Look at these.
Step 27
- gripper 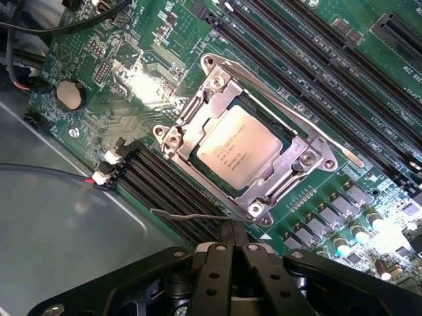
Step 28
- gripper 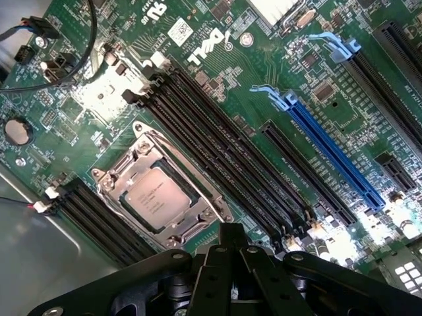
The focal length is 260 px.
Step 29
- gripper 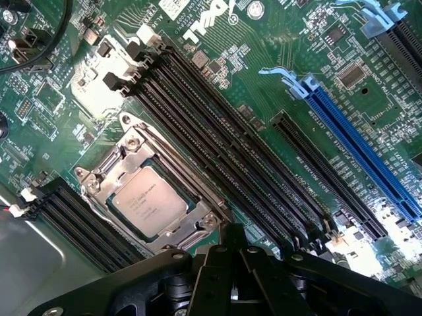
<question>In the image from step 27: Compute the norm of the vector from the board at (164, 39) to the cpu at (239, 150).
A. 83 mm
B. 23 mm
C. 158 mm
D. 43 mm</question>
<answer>A.</answer>
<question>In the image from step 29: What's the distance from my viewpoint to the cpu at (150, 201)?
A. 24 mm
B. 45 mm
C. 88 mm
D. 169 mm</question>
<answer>D.</answer>
